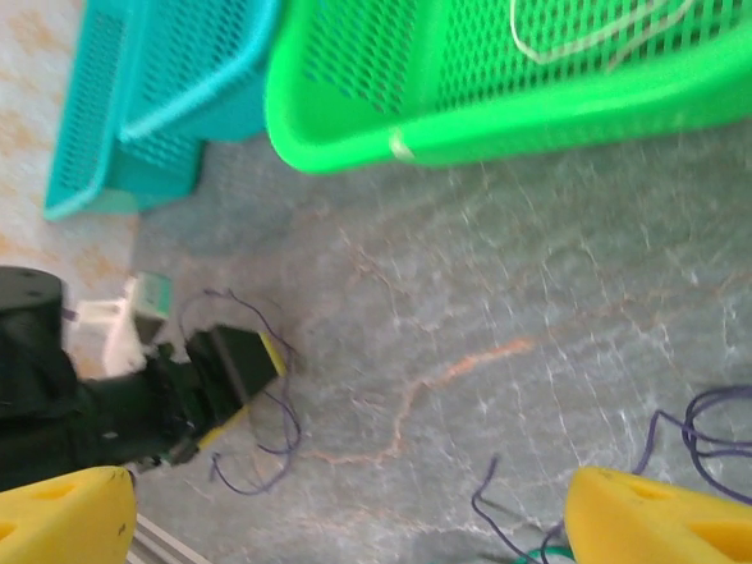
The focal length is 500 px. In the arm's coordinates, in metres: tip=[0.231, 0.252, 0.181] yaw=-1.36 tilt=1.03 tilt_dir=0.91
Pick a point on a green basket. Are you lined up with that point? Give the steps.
Green basket: at (423, 82)
Where the gripper would land if lowered vertically: (648, 460)
Error right in the image ≈ -0.095 m
Error up in the image ≈ 0.232 m
Image right, in the arm's axes = (cos(yaw), sin(yaw)) = (cos(-1.36), sin(-1.36)) = (0.209, -0.978)
Image up, in the arm's axes = (-sin(yaw), cos(yaw)) = (0.978, 0.209)
Move = error right × image right + error up × image up = -0.095 × (0.209, -0.978) + 0.232 × (0.978, 0.209) = (0.207, 0.141) m
New position = tip + move = (0.231, 0.252) + (0.207, 0.141) = (0.438, 0.393) m
Distance to move = √(0.207² + 0.141²) = 0.250 m
Lined up (within 0.02 m)? 0.250 ≥ 0.02, so no
